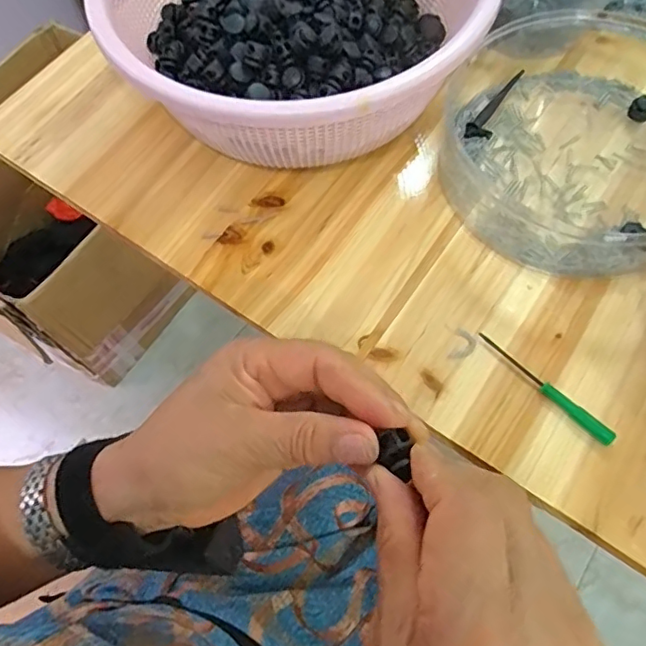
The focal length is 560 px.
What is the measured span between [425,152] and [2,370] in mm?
1126

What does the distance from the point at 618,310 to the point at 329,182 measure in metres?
0.223

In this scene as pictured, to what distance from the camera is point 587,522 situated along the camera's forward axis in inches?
12.68

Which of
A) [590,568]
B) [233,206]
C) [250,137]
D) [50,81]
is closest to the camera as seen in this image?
[250,137]

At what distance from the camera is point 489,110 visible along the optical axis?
0.444 m

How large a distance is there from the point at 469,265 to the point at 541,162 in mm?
105

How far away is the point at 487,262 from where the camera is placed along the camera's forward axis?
396mm

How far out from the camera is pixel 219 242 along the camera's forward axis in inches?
16.32

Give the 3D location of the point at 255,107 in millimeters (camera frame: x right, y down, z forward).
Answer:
(-40, -127, 332)

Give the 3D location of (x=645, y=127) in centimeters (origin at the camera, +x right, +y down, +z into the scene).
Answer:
(25.1, -15.2, 43.9)

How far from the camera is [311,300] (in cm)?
39.1

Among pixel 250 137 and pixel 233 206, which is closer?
pixel 250 137

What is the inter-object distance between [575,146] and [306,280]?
0.756 ft

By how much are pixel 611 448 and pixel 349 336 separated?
0.569 feet

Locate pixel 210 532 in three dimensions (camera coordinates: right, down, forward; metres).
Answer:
(-0.059, 0.110, 0.296)

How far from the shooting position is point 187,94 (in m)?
0.331

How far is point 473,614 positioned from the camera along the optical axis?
0.157m

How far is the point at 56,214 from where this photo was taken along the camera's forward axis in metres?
1.278

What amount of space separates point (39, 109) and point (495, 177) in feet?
1.250

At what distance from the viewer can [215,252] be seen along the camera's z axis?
0.411m

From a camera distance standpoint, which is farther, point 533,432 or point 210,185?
point 210,185

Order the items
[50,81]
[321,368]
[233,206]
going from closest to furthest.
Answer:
1. [321,368]
2. [233,206]
3. [50,81]
